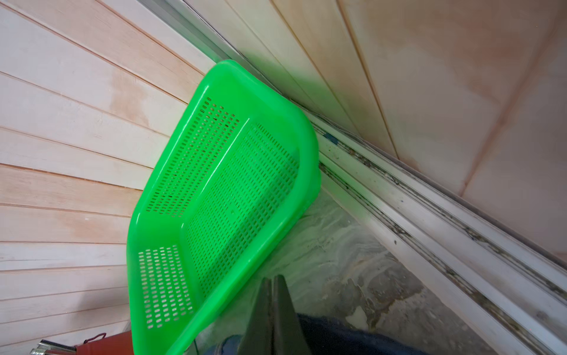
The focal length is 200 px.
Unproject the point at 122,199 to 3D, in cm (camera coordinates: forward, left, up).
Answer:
(39.3, 29.8, -4.5)

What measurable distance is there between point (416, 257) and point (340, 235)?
0.072 meters

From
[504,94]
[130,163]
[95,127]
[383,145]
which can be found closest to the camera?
[504,94]

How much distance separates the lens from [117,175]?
364 millimetres

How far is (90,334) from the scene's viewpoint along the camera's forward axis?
1.742 ft

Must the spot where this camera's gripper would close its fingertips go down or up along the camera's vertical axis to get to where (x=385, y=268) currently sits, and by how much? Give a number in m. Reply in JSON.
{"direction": "down", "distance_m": 0.035}

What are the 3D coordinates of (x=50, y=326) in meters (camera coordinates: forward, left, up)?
(0.453, 0.509, -0.323)

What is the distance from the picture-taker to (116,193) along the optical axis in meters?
0.382

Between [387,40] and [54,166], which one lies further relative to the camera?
[54,166]

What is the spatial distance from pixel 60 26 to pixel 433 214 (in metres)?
0.467

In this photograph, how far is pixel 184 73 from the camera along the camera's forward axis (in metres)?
0.330

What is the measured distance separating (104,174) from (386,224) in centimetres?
44.4

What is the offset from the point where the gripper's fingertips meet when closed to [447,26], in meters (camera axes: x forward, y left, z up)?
(-0.029, -0.058, 0.097)

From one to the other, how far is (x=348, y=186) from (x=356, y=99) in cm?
11.2

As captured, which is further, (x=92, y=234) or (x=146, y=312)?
(x=92, y=234)

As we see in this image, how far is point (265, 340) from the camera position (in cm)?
6.1

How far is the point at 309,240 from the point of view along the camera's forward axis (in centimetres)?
25.2

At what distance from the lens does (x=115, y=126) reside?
32.1cm

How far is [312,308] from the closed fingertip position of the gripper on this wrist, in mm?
172

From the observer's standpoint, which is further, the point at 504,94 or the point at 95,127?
the point at 95,127

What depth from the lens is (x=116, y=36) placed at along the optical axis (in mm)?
265

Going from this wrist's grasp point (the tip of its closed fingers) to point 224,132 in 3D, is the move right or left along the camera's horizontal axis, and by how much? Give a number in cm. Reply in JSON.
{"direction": "left", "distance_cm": 8.8}

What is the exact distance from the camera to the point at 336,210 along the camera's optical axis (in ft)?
0.781

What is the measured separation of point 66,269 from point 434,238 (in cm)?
62.7

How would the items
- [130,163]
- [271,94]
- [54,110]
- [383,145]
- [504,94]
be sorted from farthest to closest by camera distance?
[130,163], [54,110], [383,145], [271,94], [504,94]

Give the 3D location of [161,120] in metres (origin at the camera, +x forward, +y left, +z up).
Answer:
(0.353, 0.197, 0.090)

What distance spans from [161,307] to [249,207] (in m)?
0.203
